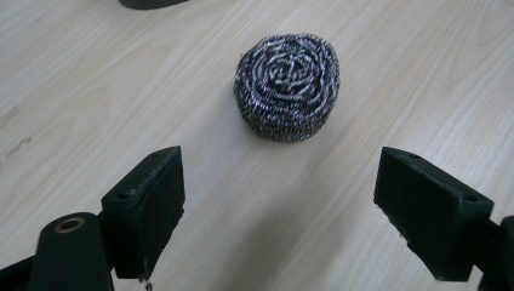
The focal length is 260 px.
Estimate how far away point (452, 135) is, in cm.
15.8
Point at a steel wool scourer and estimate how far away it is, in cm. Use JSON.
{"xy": [287, 85], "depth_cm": 13.0}
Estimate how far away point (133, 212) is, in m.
0.065
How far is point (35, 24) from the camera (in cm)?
20.5
